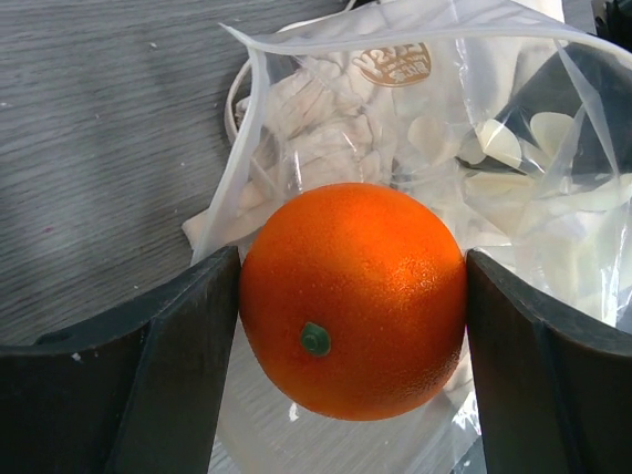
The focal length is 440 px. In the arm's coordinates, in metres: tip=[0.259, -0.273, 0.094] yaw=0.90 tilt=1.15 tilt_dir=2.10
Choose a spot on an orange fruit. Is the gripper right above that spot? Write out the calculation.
Orange fruit: at (352, 285)
Going straight down, the gripper lands at: (348, 259)
Error right in the image ~ -0.021 m
Error up in the image ~ -0.008 m
Image right, in the arm's axes = (cos(yaw), sin(yaw)) = (cos(0.90), sin(0.90)) = (0.622, 0.783)
Image up, in the arm's axes = (-sin(yaw), cos(yaw)) = (-0.783, 0.622)
Move = error right * image right + error up * image up = -0.021 * (0.622, 0.783) + (-0.008) * (-0.783, 0.622) = (-0.007, -0.021) m
New position = tip + move = (0.259, -0.273) + (-0.007, -0.021) = (0.252, -0.294) m
Length of the move = sqrt((-0.007)**2 + (-0.021)**2) = 0.022 m
Lined up (within 0.02 m)? 0.022 >= 0.02, so no
